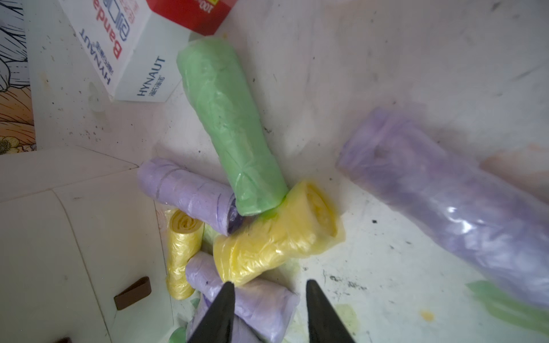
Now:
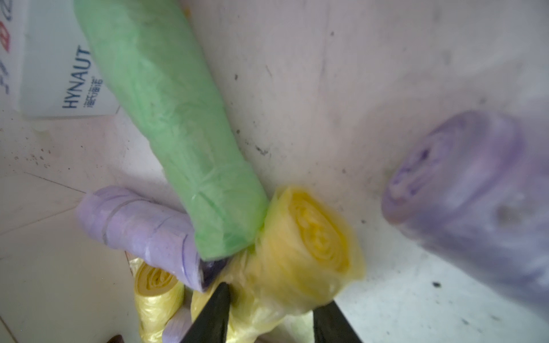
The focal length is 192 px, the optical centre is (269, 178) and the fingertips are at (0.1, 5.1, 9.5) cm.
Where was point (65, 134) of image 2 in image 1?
[118, 114]
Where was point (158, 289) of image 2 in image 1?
[186, 231]
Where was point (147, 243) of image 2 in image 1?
[191, 197]
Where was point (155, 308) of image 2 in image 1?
[183, 244]
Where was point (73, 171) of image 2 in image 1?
[120, 144]
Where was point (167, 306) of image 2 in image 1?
[191, 245]
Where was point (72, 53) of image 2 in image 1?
[153, 60]
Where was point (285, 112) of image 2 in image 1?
[284, 104]
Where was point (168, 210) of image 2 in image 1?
[203, 177]
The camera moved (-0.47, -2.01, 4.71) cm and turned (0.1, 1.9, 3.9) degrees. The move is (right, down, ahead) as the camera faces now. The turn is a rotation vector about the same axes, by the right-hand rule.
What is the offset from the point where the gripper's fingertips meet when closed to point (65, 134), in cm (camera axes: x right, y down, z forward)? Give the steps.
In image 1: (118, 114)
Lens distortion: small
With the camera's turn undone = (118, 114) rotated by (-0.1, -1.9, -3.9) degrees = (103, 124)
Disparity in x = 103 − 65 = 38 px
Pixels from centre = 103 − 269 = -166 px
Depth = (focal length × move right − pixels from centre × move ahead) ÷ disparity = (192 × (-0.47) − (-166) × 4.71) ÷ 38 = (-90.24 − (-781.86)) ÷ 38 = 691.62 ÷ 38 = 18.2 cm
Right of the camera ≈ -19.4 cm
Down from the camera ≈ -4.0 cm
From the fingertips = (right, down, depth) − fingertips = (-19.4, -4.0, 18.2) − (0.1, 5.1, 9.5) = (-19.5, -9.1, 8.7) cm
If I closed now, would that point be between the fingertips? no
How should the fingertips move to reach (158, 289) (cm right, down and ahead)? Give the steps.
In image 1: (186, 231)
Lens distortion: small
With the camera's turn undone = (186, 231) rotated by (-0.1, -1.9, -3.9) degrees = (182, 238)
Disparity in y = 238 − 289 = -51 px
Pixels from centre = 238 − 178 = 60 px
Depth = (focal length × move down − pixels from centre × move ahead) ÷ disparity = (192 × (-2.01) − 60 × 4.71) ÷ (-51) = (-385.92 − 282.6) ÷ (-51) = -668.52 ÷ (-51) = 13.1 cm
Right of the camera ≈ -7.6 cm
Down from the camera ≈ 7.1 cm
From the fingertips = (right, down, depth) − fingertips = (-7.6, 7.1, 13.1) − (0.1, 5.1, 9.5) = (-7.7, 2.0, 3.6) cm
If I closed now, would that point be between the fingertips? no
